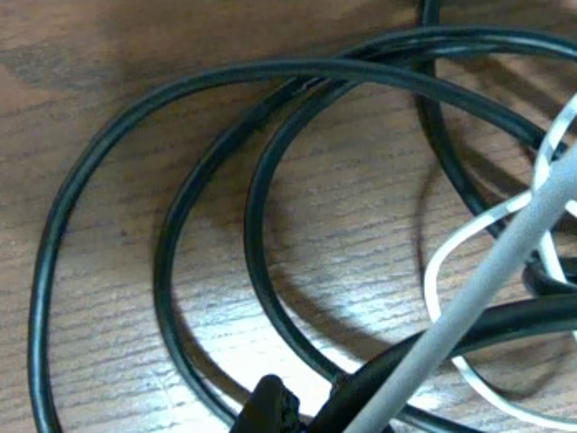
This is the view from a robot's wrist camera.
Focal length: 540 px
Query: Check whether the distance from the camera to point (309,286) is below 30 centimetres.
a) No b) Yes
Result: b)
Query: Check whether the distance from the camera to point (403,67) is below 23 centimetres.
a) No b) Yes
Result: b)
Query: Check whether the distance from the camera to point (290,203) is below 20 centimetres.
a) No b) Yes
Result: b)
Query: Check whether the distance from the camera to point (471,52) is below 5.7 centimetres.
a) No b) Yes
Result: a)
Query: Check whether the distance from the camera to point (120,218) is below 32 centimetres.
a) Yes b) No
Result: a)
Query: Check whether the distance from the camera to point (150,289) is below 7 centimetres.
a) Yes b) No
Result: b)
